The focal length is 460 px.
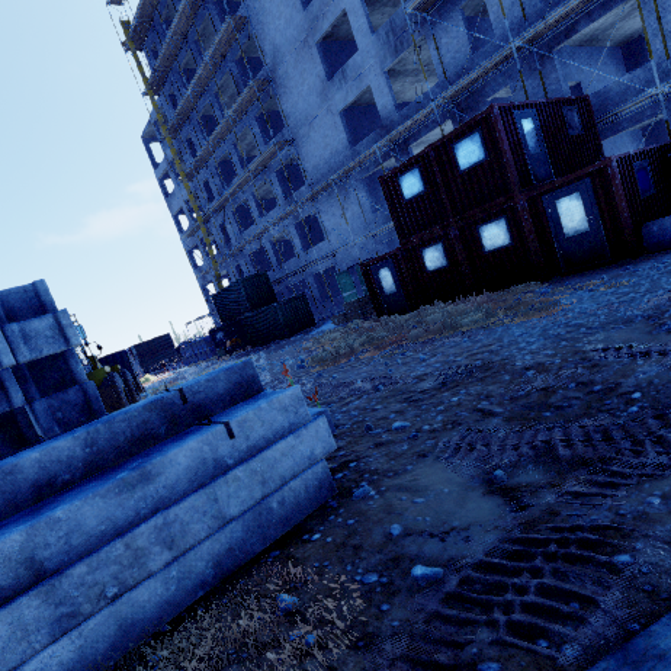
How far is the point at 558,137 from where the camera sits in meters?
15.7

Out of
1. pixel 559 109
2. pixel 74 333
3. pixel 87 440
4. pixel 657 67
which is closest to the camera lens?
pixel 87 440

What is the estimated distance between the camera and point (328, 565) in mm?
3308

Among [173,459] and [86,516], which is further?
[173,459]

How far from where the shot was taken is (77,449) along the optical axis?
12.1 feet

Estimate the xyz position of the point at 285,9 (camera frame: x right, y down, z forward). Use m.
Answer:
(-3.09, -19.39, 29.40)

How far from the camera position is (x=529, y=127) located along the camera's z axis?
14.8 meters

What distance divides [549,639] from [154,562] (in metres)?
2.65

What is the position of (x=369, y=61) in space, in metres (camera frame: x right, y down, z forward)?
(1.75, -14.46, 26.10)

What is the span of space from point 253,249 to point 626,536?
40.2m

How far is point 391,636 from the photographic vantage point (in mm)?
2543

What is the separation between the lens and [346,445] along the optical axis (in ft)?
19.2

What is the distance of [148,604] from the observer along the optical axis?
322 cm

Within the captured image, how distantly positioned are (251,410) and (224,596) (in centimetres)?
152

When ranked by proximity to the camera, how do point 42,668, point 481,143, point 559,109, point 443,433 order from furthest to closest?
point 559,109, point 481,143, point 443,433, point 42,668

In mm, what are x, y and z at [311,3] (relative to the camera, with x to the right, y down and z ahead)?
(-1436, -18596, 27780)

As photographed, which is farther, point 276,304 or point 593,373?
point 276,304

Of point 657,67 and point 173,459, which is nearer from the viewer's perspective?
point 173,459

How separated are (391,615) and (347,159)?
2946 cm

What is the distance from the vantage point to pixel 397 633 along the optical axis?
8.36ft

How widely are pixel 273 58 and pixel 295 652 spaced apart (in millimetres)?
35188

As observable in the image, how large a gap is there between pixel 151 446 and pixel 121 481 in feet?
2.56

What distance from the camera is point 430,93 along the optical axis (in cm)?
2209
